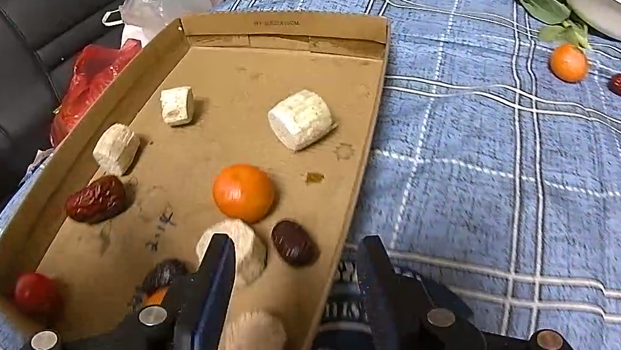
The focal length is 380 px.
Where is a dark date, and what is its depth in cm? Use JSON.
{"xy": [294, 242], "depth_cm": 18.4}
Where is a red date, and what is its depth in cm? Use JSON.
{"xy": [96, 200], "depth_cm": 21.5}
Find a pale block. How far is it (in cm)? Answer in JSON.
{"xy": [116, 148], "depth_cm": 24.3}
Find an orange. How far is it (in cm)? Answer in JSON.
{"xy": [243, 192], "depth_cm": 19.8}
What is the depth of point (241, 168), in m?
0.207
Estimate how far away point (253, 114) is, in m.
0.277
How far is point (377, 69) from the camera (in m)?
0.299
